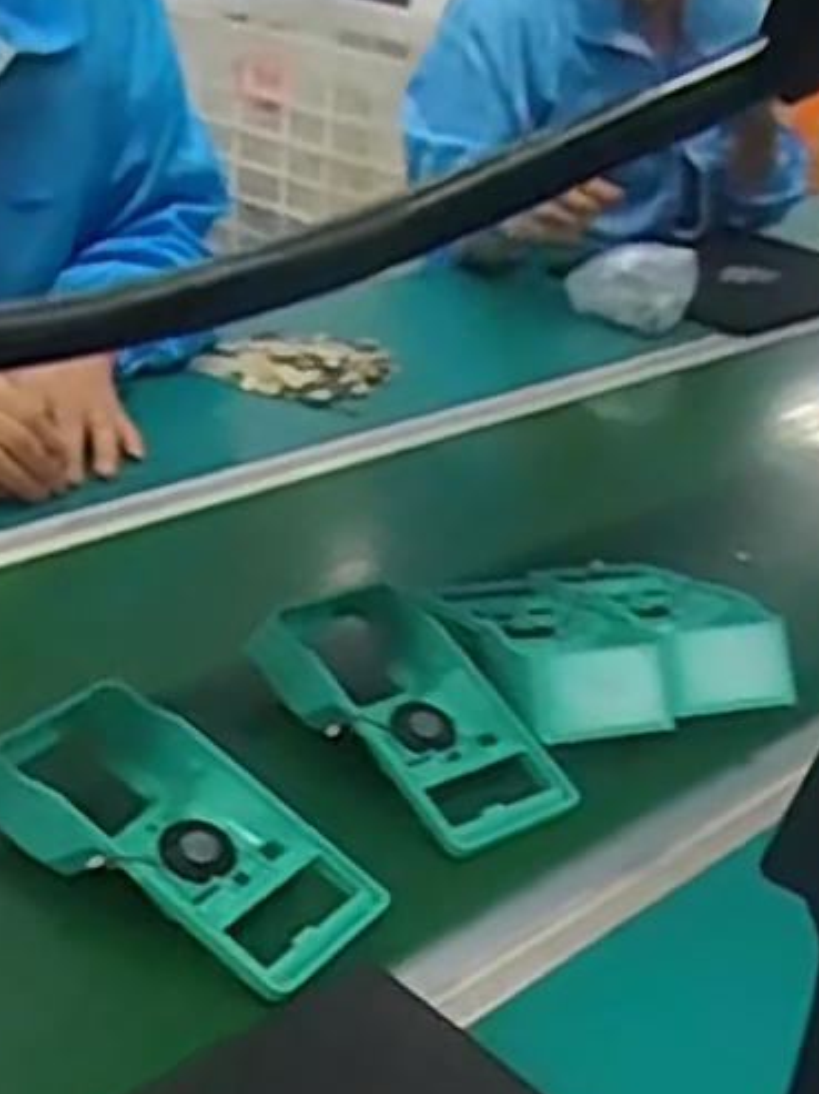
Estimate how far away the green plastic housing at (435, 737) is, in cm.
74.8
